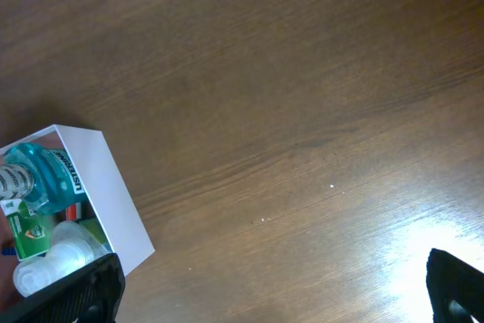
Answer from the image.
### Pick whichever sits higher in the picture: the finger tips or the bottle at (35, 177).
The bottle at (35, 177) is higher in the picture.

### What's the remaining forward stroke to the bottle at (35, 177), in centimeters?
The along-axis distance from the fingertips to the bottle at (35, 177) works out to 18.0 centimeters.

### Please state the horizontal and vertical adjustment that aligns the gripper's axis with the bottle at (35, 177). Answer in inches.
The alignment correction needed for the bottle at (35, 177) in the end effector's frame is 8.8 inches to the left and 2.4 inches down.

